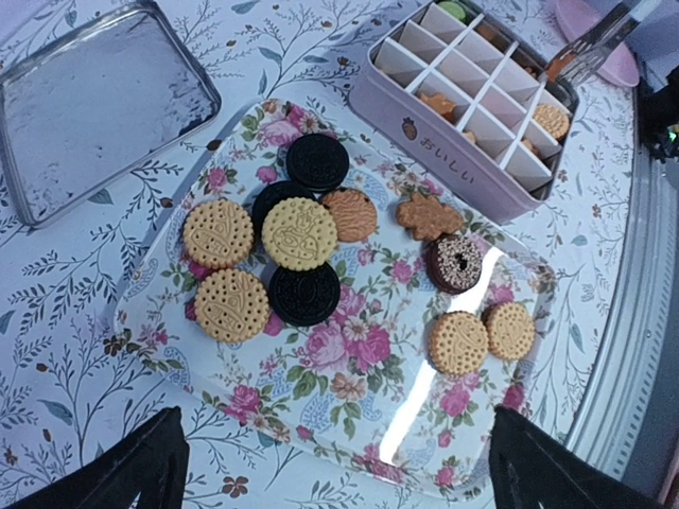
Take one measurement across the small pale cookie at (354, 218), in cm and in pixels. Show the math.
Real size: about 4.1 cm
Opposite edges: (340, 187), (363, 239)
Size in the image = sqrt((363 - 340)^2 + (239 - 187)^2) = 57 px
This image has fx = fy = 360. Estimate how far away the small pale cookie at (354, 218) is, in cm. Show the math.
Distance = focal length * real size / size in the image = 360 * 4.1 / 57 = 25.9 cm
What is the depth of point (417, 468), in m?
0.229
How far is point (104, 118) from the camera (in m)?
0.241
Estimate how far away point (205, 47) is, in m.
0.276
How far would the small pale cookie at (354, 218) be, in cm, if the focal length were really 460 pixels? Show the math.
Distance = focal length * real size / size in the image = 460 * 4.1 / 57 = 33.1 cm
